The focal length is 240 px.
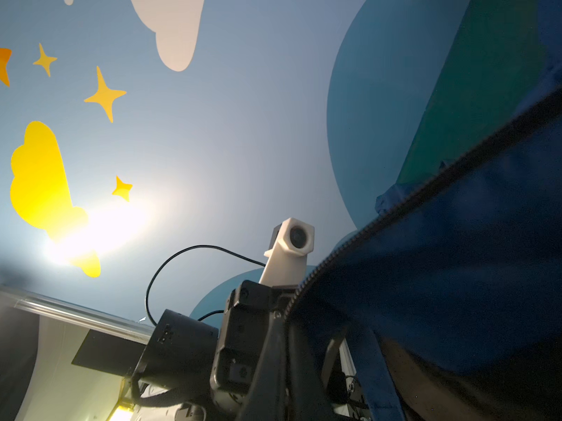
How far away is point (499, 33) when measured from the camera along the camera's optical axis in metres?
0.329

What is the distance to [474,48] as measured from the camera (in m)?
0.376

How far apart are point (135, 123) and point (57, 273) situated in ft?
1.558

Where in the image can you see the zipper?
[417, 196]

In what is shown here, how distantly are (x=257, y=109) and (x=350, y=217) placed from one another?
0.335 meters

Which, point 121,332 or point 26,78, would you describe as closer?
point 26,78

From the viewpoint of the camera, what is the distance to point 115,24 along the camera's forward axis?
0.490m

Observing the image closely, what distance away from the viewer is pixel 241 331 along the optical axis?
0.169 m

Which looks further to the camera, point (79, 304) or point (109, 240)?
point (79, 304)

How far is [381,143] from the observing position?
54.0 centimetres

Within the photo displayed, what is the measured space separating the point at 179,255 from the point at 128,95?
0.388 metres

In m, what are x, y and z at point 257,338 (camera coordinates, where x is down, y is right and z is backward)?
(0.080, -0.016, -0.166)

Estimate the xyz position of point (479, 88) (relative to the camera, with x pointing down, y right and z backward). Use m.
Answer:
(-0.174, 0.301, -0.345)

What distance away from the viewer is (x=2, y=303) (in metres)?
0.683

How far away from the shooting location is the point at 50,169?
23.26 inches

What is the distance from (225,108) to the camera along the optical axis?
534mm

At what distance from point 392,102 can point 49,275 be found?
1003mm
